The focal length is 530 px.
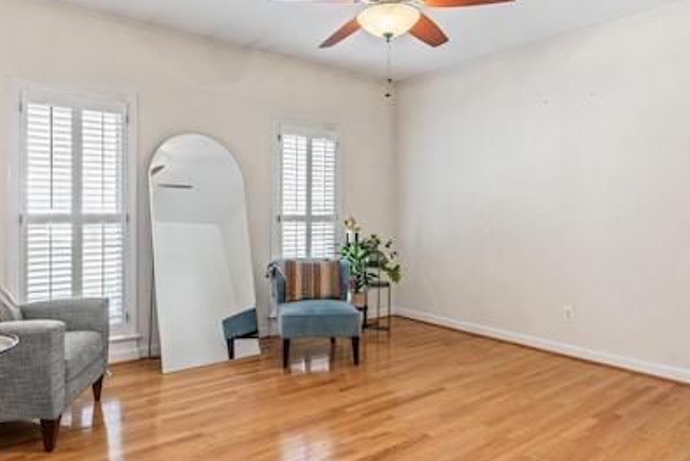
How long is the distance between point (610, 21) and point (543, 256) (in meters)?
2.01

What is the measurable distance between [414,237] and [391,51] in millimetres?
2084

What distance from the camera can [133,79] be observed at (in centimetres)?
417

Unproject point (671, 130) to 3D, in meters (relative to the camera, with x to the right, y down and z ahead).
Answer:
(2.40, -0.74, 3.93)

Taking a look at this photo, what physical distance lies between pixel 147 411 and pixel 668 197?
3896mm

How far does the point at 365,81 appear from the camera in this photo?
19.1ft

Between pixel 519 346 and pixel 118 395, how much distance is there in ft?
11.2

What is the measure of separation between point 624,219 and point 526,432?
6.74ft

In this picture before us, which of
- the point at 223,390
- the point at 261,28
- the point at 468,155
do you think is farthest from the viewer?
the point at 468,155

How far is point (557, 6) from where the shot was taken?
3892 mm

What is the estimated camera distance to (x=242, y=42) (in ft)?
15.3

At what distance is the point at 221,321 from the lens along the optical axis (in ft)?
14.5

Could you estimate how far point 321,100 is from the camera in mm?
5416

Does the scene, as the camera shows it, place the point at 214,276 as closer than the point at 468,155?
Yes

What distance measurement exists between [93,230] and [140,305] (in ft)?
2.40

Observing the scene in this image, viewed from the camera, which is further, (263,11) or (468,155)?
(468,155)

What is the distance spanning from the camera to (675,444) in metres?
2.94

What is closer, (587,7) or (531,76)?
(587,7)

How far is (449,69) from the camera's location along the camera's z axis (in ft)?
17.9

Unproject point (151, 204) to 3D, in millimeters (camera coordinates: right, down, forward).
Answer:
(-1584, -221, 4226)

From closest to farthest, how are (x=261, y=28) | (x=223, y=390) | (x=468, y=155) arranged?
(x=223, y=390) < (x=261, y=28) < (x=468, y=155)

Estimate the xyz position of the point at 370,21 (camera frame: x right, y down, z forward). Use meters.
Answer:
(0.13, -1.11, 2.73)

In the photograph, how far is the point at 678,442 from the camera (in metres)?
2.97
